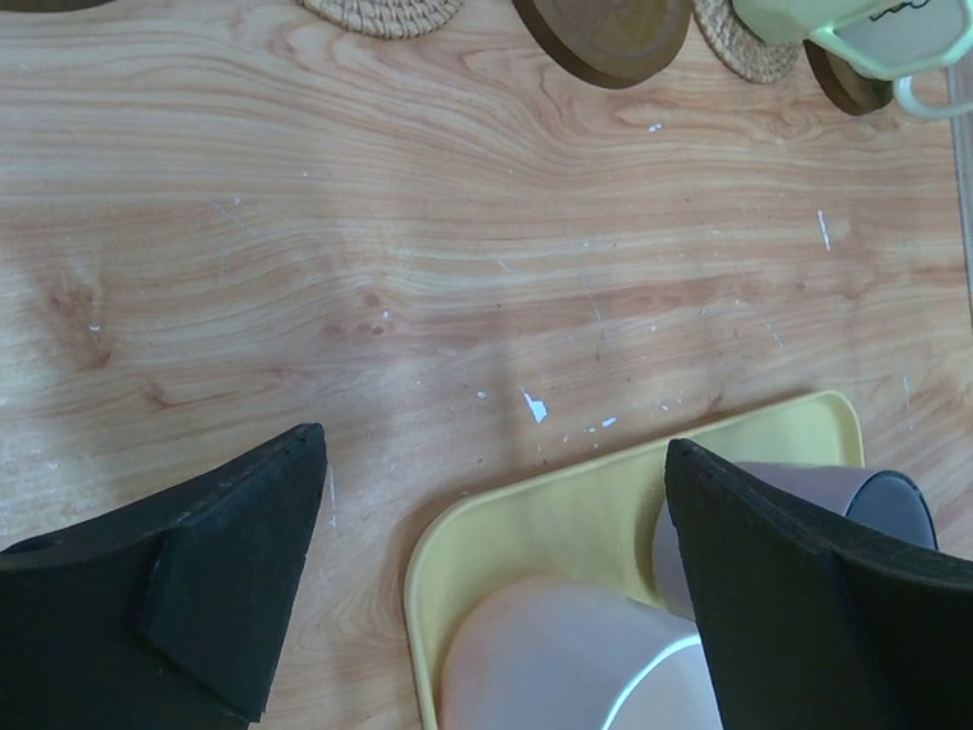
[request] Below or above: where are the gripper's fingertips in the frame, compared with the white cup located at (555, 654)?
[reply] above
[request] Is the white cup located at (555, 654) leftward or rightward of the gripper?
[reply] right
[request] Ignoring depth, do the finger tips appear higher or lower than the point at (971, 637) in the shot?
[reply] higher
